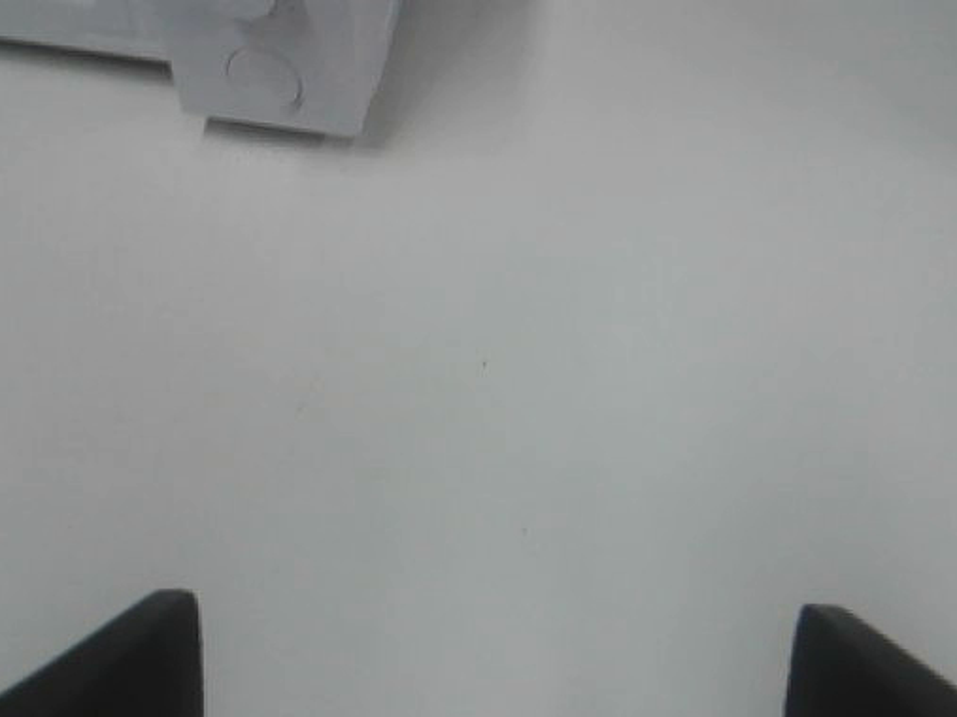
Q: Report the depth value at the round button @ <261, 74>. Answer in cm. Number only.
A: 45.2
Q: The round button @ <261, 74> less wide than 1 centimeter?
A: Nope
